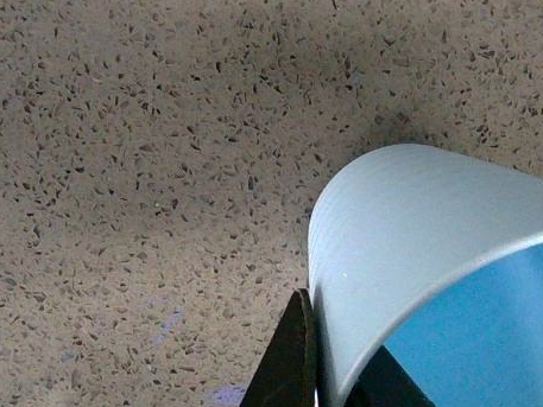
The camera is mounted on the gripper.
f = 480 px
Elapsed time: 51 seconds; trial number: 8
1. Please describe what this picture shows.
A smooth, curved object with a pale outer surface and a blue interior is seen close up beside dark gripper fingers, above a speckled grey-brown surface.
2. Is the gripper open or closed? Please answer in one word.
Open
3. Can you see whether the cup seen at (x=449, y=262) or the surface at (x=84, y=120) is farther from the camera?
the surface at (x=84, y=120)
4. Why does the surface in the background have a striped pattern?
It is speckled, not striped.
5. What depth would a depth sensor at the camera report for the surface at (x=534, y=341)? A rough figure will do.
approximately 12 cm
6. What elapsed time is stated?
The stated elapsed time is 51 seconds.
7. How far would I have to move to get from the surface at (x=220, y=269) to the cup seen at (x=449, y=262) in a straight line? A rough figure will do.
approximately 10 cm
